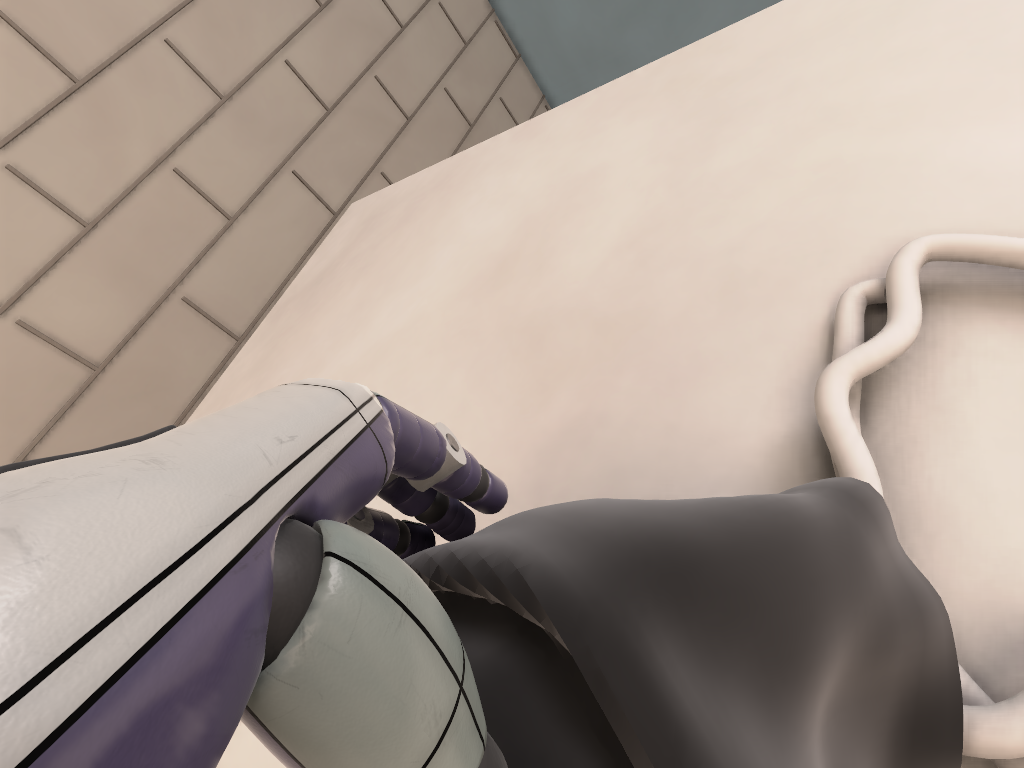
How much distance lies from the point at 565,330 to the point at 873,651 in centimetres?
32.7

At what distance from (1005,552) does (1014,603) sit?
19 mm

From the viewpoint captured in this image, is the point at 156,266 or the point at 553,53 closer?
the point at 156,266

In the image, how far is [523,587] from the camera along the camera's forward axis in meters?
0.13

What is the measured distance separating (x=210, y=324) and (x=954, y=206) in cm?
119.8

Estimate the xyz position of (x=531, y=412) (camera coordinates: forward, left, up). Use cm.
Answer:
(41.9, -1.5, -2.1)

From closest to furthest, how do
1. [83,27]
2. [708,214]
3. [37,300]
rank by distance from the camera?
[708,214] < [37,300] < [83,27]

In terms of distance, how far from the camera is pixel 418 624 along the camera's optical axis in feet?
0.27

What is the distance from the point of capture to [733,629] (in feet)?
0.45

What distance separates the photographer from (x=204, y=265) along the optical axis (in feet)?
3.73

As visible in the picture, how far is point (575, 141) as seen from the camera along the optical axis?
2.221 feet

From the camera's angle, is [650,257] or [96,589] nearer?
[96,589]

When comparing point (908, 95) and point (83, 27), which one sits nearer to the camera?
point (908, 95)

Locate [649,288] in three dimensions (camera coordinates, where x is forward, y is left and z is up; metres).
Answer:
(0.428, -0.106, 0.073)

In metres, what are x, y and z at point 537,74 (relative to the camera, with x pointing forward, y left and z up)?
(1.974, -0.091, 1.099)

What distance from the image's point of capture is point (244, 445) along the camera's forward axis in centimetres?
8.2

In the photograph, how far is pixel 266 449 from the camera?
8.4cm

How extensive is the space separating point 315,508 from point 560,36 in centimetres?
211.0

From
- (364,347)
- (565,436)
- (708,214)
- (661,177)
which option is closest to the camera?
(565,436)

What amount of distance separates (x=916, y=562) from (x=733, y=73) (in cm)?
50.8

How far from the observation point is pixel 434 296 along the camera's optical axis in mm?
640

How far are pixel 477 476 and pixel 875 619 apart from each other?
122mm

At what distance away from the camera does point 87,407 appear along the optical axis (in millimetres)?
981
